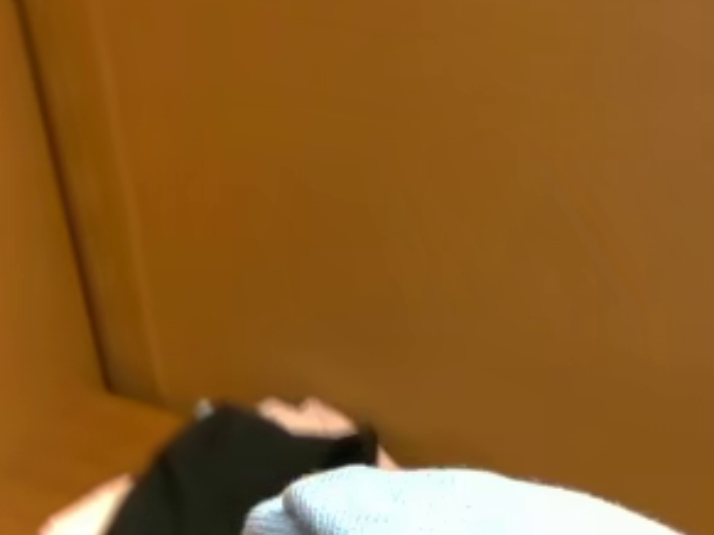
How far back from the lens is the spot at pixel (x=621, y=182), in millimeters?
580 mm.
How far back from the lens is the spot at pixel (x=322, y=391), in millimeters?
829 mm.
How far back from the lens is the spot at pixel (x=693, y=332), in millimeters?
633 mm.
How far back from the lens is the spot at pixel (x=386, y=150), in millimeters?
635 mm.
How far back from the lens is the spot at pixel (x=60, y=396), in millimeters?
916 mm.
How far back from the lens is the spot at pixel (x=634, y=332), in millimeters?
653 mm.
